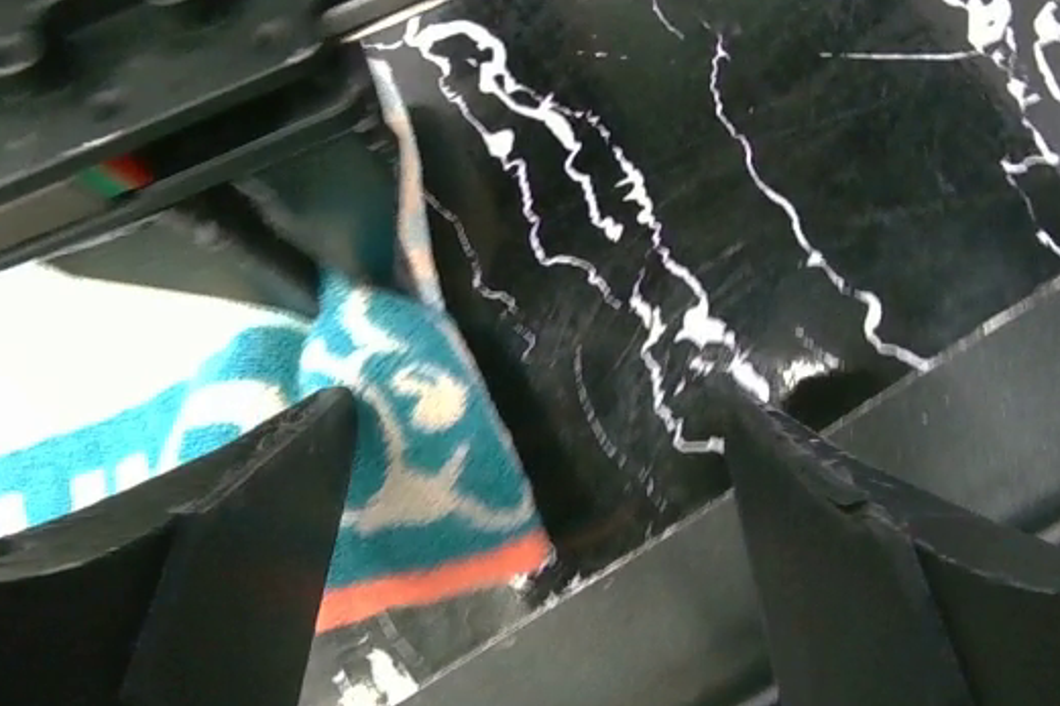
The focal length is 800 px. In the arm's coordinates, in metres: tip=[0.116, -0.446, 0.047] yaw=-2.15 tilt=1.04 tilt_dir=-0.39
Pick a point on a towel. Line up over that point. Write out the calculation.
Towel: at (55, 387)
Going straight down, the gripper lands at: (592, 425)
Offset right in the image ≈ -0.170 m
Offset up in the image ≈ 0.010 m
Image right, in the arm's axes = (cos(yaw), sin(yaw)) = (cos(-2.15), sin(-2.15)) = (-0.547, -0.837)
Image up, in the arm's axes = (-sin(yaw), cos(yaw)) = (0.837, -0.547)
Move = offset right × image right + offset up × image up = -0.170 × (-0.547, -0.837) + 0.010 × (0.837, -0.547) = (0.101, 0.137) m
Goal = tip + move = (0.116, -0.446) + (0.101, 0.137) = (0.217, -0.309) m
Length of the move = √(0.101² + 0.137²) = 0.170 m
Lined up before the move (within 0.02 m)? 0.170 ≥ 0.02, so no
